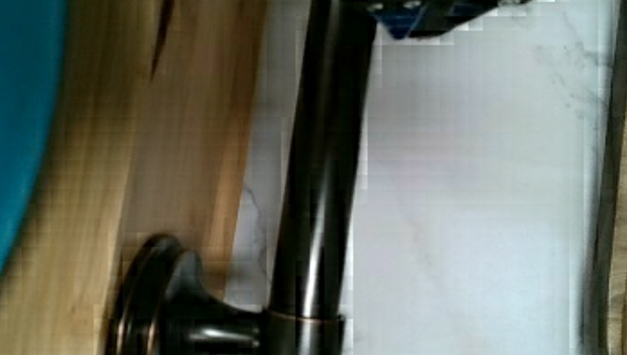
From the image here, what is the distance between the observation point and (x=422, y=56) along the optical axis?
0.808 feet

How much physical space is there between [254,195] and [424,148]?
0.252ft

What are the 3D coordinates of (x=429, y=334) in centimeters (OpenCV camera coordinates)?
(4.9, 6.6, 23.7)

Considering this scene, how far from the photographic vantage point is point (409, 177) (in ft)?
0.80

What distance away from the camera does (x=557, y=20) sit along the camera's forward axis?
243 millimetres

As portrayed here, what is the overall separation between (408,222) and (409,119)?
0.147ft

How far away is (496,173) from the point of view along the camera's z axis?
24.0 centimetres

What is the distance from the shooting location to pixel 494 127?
0.24 metres

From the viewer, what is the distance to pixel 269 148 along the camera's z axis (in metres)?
0.25

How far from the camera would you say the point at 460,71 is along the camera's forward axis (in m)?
0.24

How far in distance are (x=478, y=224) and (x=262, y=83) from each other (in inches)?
4.41

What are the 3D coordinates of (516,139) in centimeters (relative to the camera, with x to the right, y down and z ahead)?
(8.6, -1.6, 24.0)

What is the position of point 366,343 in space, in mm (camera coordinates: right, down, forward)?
(23, 70, 239)

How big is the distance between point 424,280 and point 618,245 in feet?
0.25

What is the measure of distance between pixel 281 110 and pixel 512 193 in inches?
4.14

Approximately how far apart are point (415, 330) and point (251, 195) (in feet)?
0.30

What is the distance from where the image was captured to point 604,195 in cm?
23.4

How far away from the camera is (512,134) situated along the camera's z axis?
0.24m
